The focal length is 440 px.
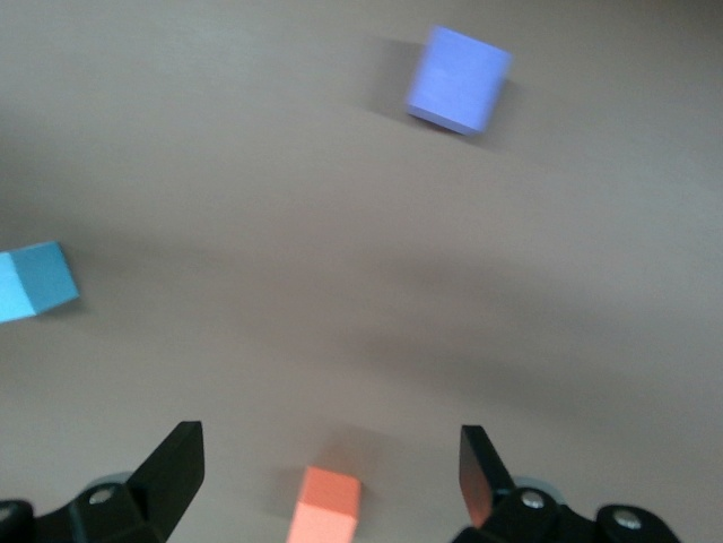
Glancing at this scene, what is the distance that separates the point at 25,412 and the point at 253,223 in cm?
35.3

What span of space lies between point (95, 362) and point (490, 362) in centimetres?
42.8

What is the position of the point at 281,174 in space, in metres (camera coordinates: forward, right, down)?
(0.417, -0.079, -0.094)

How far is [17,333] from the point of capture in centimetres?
47.1

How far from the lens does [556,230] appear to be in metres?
0.42

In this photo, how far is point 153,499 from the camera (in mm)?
115

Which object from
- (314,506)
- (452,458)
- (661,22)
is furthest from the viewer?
(452,458)

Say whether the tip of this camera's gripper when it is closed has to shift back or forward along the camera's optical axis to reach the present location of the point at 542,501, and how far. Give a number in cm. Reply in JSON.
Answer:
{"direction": "back", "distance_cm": 6.2}

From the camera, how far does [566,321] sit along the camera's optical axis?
443 millimetres

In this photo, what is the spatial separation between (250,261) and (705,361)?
479 mm

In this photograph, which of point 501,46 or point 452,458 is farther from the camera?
point 452,458

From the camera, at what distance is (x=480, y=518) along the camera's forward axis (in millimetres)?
120

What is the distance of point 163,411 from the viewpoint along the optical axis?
487 mm

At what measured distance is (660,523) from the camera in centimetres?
9.5

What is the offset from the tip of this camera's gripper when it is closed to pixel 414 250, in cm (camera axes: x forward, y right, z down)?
(26.7, 6.0, -8.2)

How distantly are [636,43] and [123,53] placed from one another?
1.501 feet

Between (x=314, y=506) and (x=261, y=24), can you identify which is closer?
(x=261, y=24)

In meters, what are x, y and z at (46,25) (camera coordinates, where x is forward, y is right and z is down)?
(0.391, -0.286, -0.223)

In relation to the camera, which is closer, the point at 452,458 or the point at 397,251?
the point at 397,251

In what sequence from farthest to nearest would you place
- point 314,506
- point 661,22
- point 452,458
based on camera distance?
point 452,458 > point 314,506 > point 661,22

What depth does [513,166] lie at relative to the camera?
0.41 metres

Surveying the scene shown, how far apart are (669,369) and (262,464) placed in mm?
453

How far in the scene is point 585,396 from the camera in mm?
463

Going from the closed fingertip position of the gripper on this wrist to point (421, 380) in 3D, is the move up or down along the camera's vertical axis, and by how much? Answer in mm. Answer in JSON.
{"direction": "down", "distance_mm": 54}

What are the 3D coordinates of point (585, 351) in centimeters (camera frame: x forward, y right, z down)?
(45.0, 22.9, 8.1)

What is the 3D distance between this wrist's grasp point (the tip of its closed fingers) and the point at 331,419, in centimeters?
33.4
